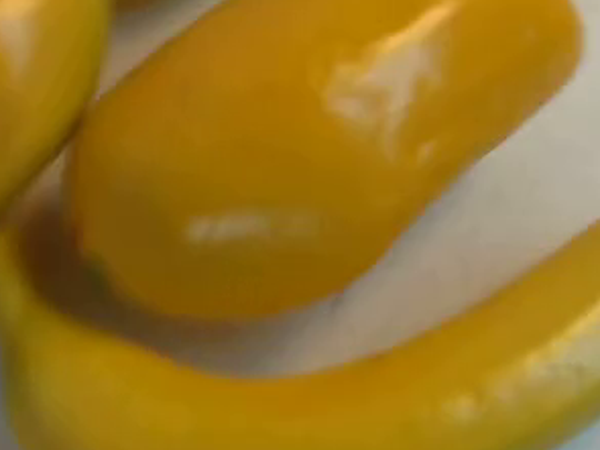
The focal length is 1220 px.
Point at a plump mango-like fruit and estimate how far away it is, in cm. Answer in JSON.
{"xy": [255, 163], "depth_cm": 23.8}
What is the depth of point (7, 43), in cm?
24.0
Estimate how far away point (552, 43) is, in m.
0.26
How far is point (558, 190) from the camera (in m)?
0.30
